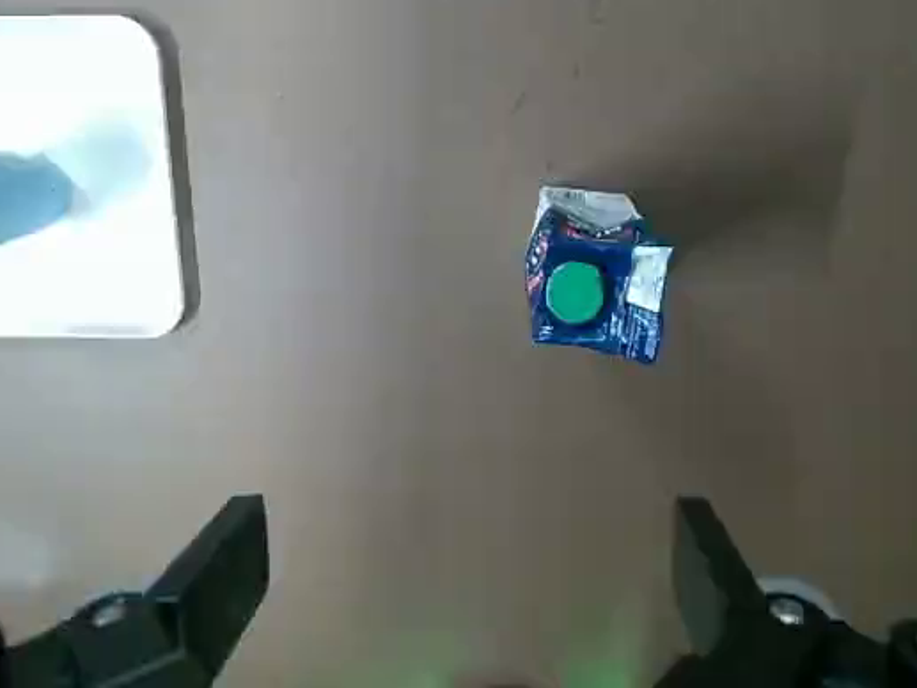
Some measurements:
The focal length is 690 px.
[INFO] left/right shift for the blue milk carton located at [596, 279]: Right by 54 millimetres
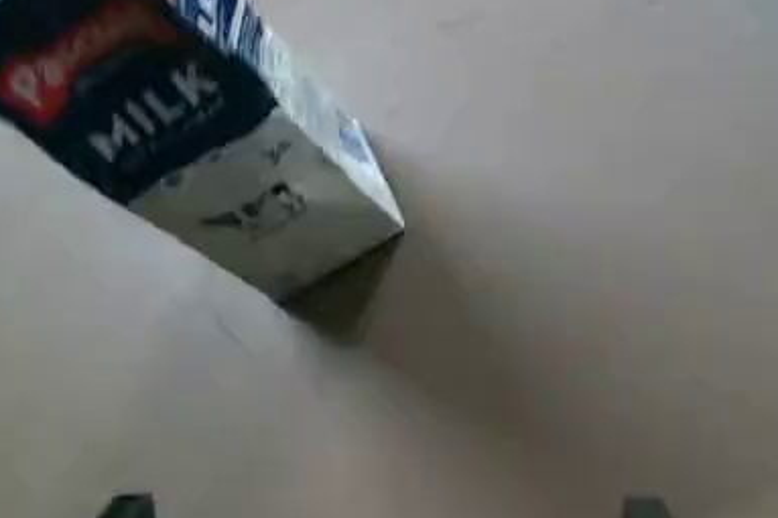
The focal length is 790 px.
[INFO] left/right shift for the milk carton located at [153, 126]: Left by 85 millimetres
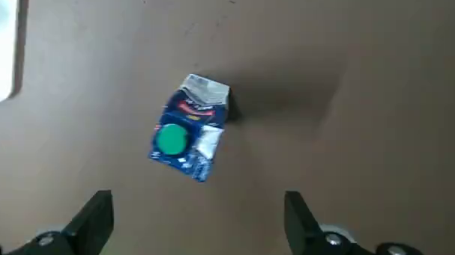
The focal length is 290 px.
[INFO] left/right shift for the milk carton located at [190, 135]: Left by 21 millimetres
